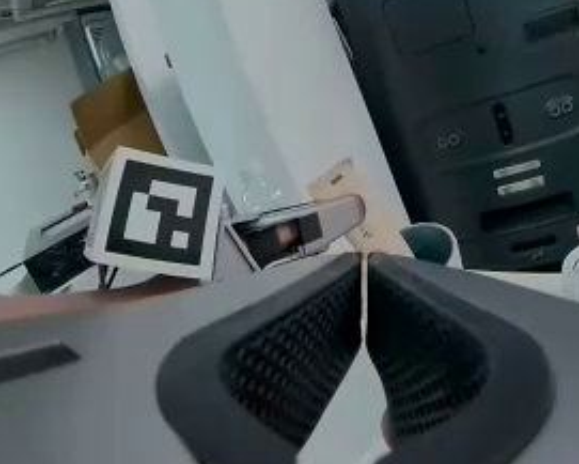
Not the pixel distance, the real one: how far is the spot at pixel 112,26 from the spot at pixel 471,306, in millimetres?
2360 mm or so.

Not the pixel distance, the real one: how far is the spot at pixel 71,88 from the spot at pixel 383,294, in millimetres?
3942 mm or so.

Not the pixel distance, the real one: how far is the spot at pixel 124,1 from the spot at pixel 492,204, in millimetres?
1445 mm or so.

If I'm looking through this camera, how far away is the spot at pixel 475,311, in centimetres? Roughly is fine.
I'd estimate 7 cm.

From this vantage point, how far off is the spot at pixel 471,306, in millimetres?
Roughly 75 mm.

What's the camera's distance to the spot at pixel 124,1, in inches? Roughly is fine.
Maybe 41 in.

